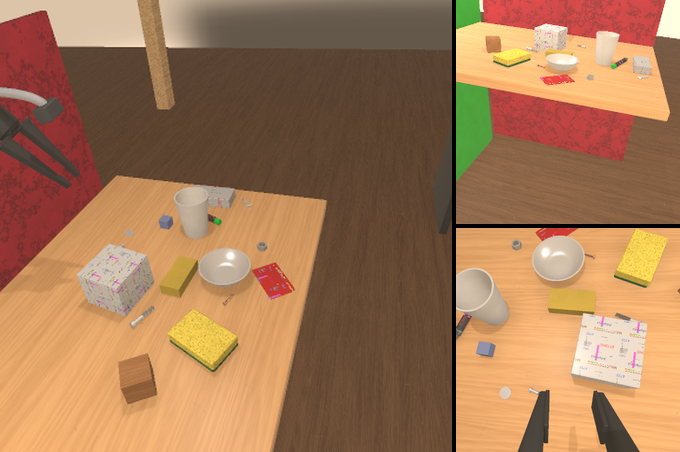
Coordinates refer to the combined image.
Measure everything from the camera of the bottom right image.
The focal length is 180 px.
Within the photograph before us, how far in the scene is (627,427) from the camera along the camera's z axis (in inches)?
12.20

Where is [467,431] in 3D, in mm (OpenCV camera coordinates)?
(-177, 163, 315)

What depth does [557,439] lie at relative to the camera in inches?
12.14

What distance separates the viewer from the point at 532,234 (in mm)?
414

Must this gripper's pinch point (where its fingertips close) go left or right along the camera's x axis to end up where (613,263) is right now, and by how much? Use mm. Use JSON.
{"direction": "right", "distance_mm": 92}

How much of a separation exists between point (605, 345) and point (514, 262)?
0.28 meters

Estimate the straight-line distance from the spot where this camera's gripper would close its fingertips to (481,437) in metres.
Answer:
0.28

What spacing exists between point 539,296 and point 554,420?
238 millimetres

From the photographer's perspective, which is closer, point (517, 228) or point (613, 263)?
point (613, 263)

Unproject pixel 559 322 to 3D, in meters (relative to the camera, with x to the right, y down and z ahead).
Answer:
(-0.017, -0.035, 0.359)

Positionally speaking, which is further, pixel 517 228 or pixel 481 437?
pixel 517 228

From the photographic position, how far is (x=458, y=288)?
0.960 ft

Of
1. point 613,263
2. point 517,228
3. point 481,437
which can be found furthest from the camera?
point 517,228

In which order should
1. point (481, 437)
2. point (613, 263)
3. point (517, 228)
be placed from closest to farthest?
1. point (481, 437)
2. point (613, 263)
3. point (517, 228)

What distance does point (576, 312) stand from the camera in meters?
0.35

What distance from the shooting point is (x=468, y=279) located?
0.976 feet

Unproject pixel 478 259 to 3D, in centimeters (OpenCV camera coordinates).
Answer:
(-20.2, -18.2, 40.4)

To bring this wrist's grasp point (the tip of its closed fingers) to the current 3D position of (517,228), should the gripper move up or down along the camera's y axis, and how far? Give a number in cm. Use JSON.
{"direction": "up", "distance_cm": 29.4}

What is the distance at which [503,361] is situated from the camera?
1.129 feet

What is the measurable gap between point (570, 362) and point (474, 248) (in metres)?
0.34

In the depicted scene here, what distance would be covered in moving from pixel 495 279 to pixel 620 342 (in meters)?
0.29

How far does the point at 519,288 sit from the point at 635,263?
9.14 inches

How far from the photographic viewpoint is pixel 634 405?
1.043 feet

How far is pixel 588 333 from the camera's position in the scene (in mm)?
272

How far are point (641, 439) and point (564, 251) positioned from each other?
0.38 meters
